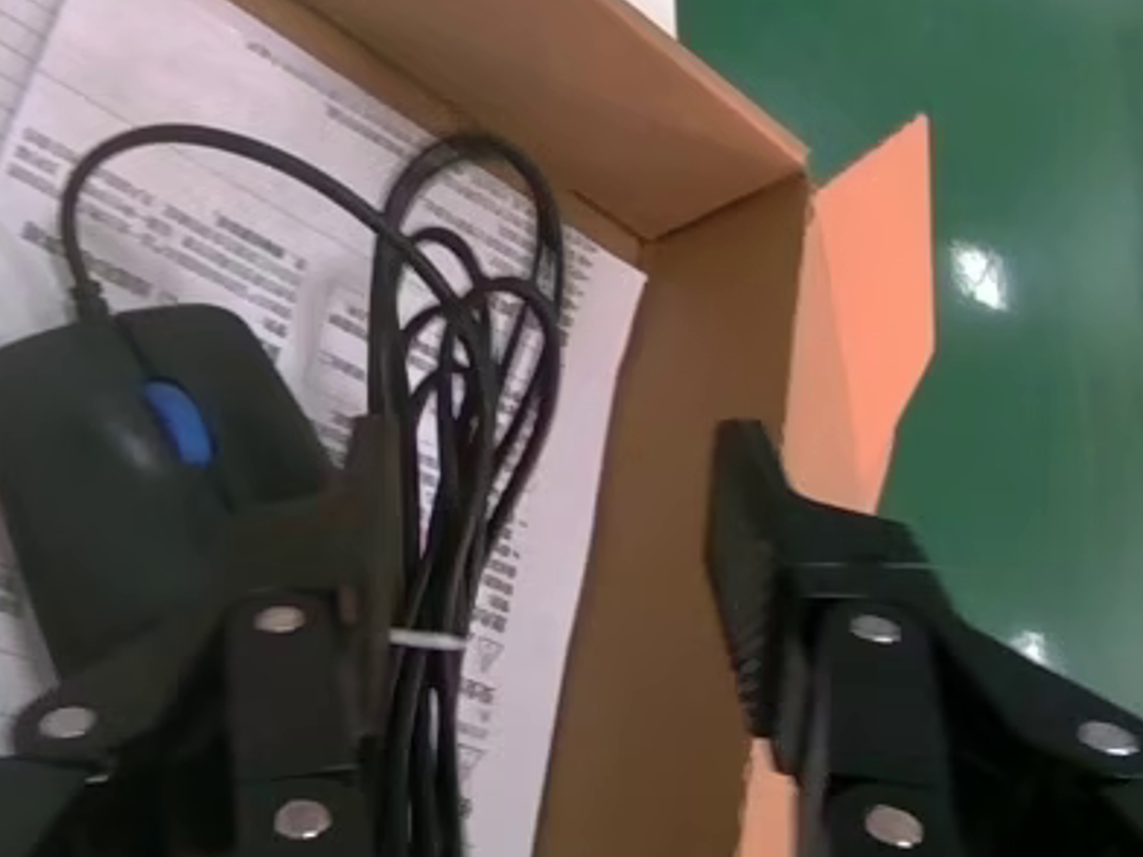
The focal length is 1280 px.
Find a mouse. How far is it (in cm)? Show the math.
Position in the image: (141, 424)
Edge pixels: (4, 527), (288, 385)
Size in the image = sqrt((288 - 4)^2 + (527 - 385)^2) = 318 px
Actual size ≈ 5.3 cm
Distance from the camera = focal length * actual size / size in the image = 1280 * 5.3 / 318 = 21.3 cm
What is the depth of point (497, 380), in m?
0.243
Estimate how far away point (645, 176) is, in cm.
27.9
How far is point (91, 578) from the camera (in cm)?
19.3
